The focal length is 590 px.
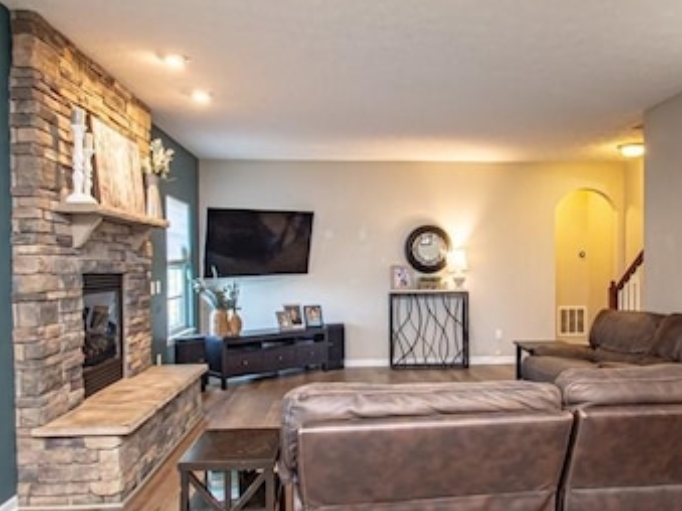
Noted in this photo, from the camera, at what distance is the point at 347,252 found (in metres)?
7.63

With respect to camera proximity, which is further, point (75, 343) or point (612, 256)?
point (612, 256)

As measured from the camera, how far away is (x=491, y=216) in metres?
7.58

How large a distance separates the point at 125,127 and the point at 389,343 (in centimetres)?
428

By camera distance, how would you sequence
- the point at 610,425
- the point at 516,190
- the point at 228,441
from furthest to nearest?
the point at 516,190 → the point at 228,441 → the point at 610,425

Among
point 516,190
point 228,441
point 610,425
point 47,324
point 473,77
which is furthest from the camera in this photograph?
point 516,190

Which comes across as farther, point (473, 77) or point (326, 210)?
point (326, 210)

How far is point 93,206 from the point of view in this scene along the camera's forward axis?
11.6ft

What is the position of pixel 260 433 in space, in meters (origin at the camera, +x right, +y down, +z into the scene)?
(-0.39, 0.89, 2.95)

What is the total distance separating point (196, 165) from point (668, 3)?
5.81 m

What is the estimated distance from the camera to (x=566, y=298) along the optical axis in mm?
8906

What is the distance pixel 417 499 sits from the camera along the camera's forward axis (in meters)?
2.21

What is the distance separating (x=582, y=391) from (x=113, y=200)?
319 cm

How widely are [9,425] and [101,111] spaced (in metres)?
2.11

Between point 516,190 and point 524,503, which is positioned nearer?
point 524,503

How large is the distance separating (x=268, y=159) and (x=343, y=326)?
91.2 inches

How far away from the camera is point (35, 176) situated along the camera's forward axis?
11.0ft

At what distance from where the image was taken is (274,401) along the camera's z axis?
19.1ft

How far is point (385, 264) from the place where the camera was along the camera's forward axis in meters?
7.61

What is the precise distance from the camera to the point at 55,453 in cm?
336

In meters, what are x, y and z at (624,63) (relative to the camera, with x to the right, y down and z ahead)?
(1.91, -1.29, 3.82)

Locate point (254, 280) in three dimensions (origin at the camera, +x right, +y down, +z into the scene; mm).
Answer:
(-1075, 329, 7664)

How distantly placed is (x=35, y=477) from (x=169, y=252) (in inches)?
139
